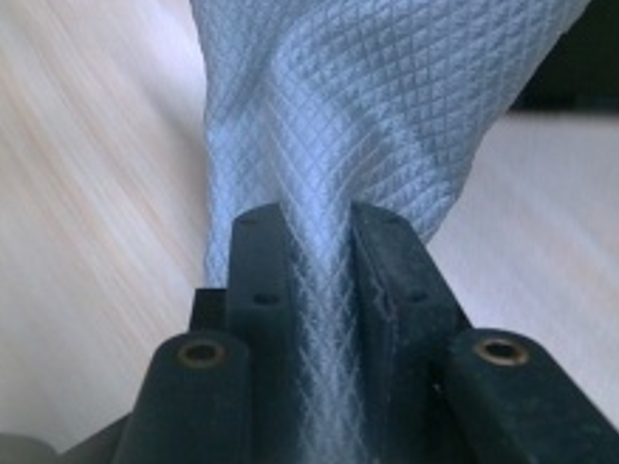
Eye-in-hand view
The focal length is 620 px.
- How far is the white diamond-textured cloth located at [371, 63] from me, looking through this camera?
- Approx. 97 millimetres
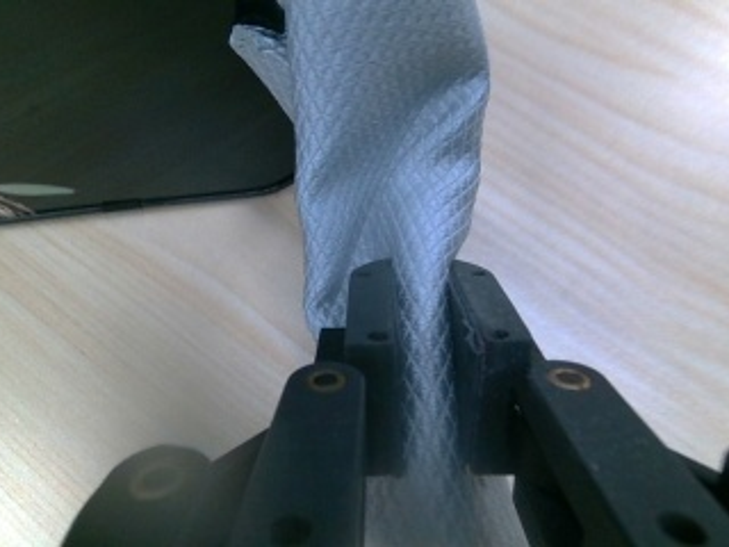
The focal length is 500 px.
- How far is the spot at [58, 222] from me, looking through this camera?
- Approx. 161 millimetres
